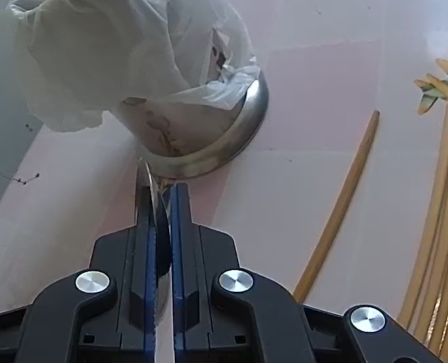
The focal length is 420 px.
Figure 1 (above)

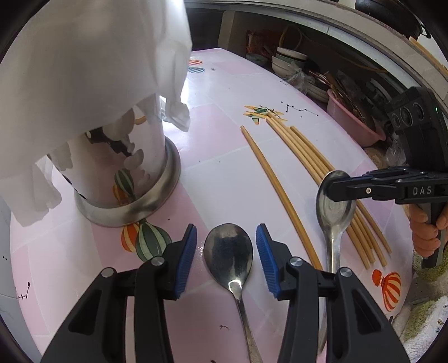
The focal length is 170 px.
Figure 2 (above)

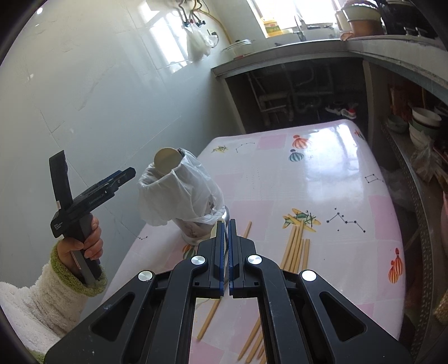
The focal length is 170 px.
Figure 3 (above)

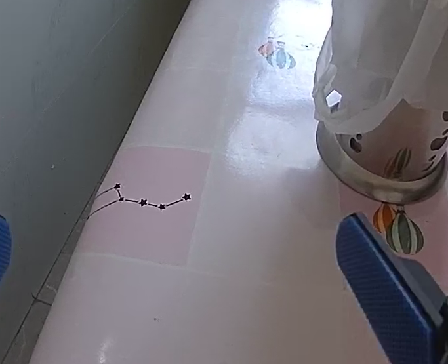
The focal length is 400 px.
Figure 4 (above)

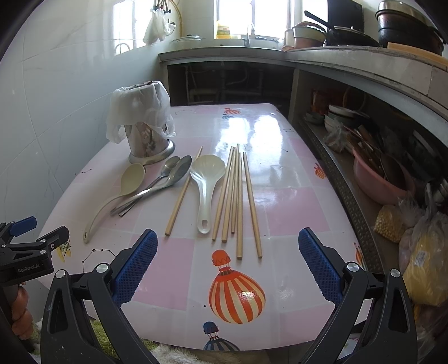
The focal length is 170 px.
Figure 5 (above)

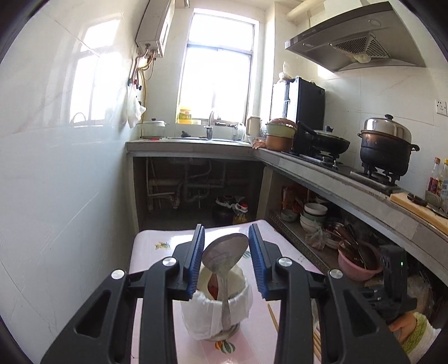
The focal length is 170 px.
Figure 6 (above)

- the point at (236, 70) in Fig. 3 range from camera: 100.2 centimeters
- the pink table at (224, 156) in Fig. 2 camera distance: 17.9 centimeters
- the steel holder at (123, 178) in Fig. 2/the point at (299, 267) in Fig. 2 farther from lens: The steel holder at (123, 178) in Fig. 2
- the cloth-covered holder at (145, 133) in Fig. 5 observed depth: 32.4 centimeters
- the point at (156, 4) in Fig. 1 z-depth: 20.3 centimeters
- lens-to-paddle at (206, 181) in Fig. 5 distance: 30.0 centimeters
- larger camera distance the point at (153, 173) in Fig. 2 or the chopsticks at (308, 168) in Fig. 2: The chopsticks at (308, 168) in Fig. 2
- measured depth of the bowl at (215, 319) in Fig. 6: 21.5 centimeters
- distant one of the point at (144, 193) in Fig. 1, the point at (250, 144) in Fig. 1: The point at (250, 144) in Fig. 1
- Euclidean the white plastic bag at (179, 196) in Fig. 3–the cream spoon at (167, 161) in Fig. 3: 8.7 centimeters
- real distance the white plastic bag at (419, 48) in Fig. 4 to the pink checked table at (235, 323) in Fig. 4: 18.1 centimeters
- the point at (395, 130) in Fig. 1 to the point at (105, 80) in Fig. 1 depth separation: 3.5 centimeters
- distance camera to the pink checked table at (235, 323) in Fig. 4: 22.7 centimeters
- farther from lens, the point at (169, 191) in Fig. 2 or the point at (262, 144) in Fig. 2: The point at (262, 144) in Fig. 2
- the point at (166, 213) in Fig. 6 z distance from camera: 171.0 centimeters
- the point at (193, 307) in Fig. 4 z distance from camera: 23.2 centimeters
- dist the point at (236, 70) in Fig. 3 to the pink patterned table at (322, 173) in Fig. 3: 102.1 centimeters
